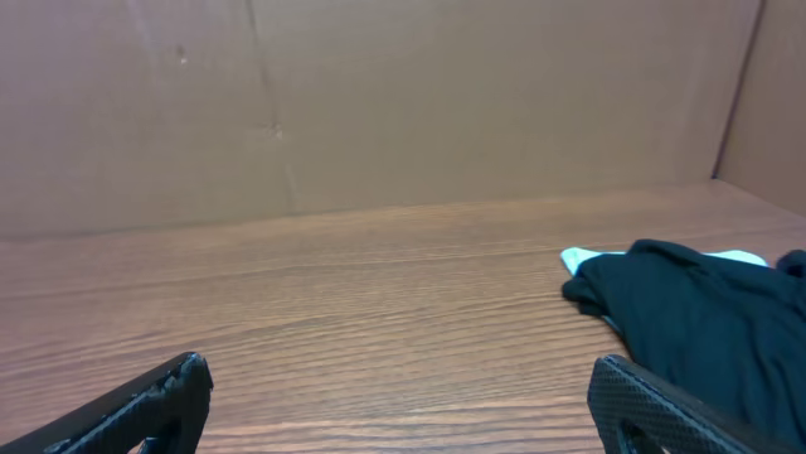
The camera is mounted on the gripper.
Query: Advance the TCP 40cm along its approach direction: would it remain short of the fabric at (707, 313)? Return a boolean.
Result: false
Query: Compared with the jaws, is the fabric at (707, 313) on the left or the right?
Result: right
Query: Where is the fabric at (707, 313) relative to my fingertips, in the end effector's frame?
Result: right 23.4cm, down 11.8cm, forward 18.3cm
